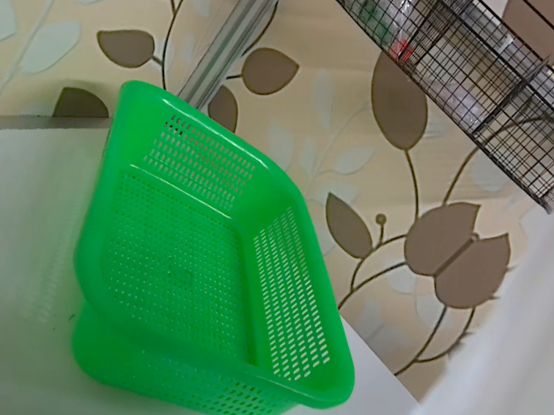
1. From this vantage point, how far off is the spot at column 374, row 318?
about 0.781 m
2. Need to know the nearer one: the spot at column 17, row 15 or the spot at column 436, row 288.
the spot at column 17, row 15
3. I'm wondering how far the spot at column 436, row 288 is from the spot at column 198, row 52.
about 0.503 m
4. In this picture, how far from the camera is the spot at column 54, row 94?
about 0.612 m
